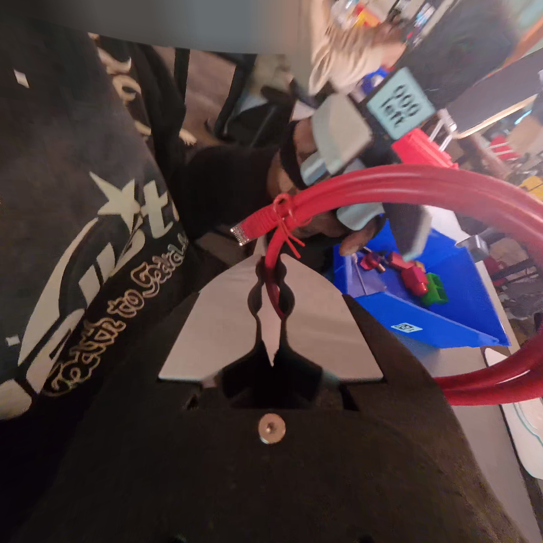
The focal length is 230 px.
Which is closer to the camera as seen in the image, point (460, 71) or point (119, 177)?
point (460, 71)

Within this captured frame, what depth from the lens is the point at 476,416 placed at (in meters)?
0.41

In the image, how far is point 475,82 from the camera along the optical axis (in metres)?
0.15

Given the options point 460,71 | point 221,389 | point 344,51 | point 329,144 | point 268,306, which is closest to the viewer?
point 221,389

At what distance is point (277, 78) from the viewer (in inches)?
33.67

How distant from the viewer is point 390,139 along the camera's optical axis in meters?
0.19

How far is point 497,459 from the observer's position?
38.4 centimetres

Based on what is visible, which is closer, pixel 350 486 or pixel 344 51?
pixel 350 486

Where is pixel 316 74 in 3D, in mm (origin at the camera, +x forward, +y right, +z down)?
(741, 145, -640)

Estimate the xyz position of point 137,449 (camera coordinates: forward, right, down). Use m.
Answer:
(0.046, -0.027, 0.036)

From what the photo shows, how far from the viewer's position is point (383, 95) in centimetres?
17.4

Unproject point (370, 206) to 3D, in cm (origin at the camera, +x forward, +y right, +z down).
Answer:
(14.4, 6.2, -4.1)

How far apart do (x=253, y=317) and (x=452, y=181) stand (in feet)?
0.24

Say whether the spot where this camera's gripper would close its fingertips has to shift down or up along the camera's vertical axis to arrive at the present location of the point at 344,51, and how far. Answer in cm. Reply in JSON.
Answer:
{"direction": "up", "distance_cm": 71.1}

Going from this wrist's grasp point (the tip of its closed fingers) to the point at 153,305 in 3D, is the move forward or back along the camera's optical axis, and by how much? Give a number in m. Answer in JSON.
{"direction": "forward", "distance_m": 0.118}

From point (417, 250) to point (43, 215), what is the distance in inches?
9.38

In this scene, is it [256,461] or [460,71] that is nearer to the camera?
[256,461]

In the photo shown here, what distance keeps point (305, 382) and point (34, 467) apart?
25.8cm

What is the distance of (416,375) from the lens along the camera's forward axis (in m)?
0.07

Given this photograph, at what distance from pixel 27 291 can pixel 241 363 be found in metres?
0.18

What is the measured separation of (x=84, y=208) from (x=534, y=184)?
9.860 ft

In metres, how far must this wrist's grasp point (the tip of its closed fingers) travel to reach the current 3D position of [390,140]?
0.15

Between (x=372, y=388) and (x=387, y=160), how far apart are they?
0.16 m

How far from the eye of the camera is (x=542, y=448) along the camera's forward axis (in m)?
0.44

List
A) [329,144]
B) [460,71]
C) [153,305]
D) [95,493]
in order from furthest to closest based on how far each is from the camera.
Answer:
[153,305], [460,71], [329,144], [95,493]

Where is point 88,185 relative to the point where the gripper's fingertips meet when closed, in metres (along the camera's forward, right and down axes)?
(0.045, -0.152, -0.063)

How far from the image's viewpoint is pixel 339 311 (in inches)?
3.41
